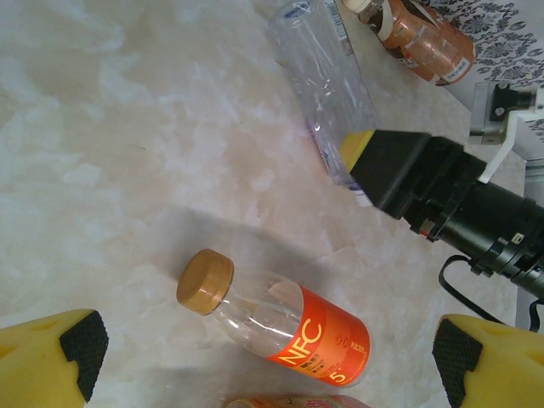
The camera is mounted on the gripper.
> If the arm adds an item to the right end of the row formed by the orange bottle at (290,327) and the brown bottle at (421,38), which one does it go next to, the orange bottle at (290,327) or the brown bottle at (421,38)?
the brown bottle
> In a depth visualization where nearer surfaces are drawn brighter, which would appear brighter, the orange bottle at (290,327) or the brown bottle at (421,38)?
the orange bottle
> In a mirrored, selfie-style preview of this shot, which way from the orange bottle at (290,327) is the brown bottle at (421,38): left or right?
left
> If something moved straight from the lens to each object at the same pace, which trip, to the brown bottle at (421,38) or the orange bottle at (290,327), would be quicker?
the orange bottle
> Compared with the brown bottle at (421,38), does the orange bottle at (290,327) have more room between it and the photo's top edge?
yes
